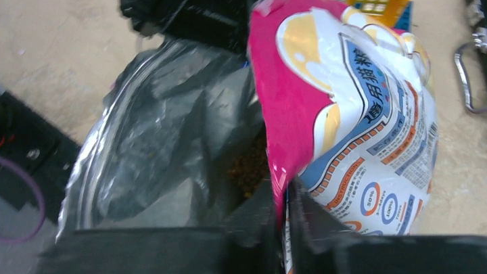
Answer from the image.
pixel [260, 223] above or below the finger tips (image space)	below
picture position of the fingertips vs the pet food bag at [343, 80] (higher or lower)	lower
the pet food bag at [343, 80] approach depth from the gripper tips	34 mm
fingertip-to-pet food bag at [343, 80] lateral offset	29 mm to the right
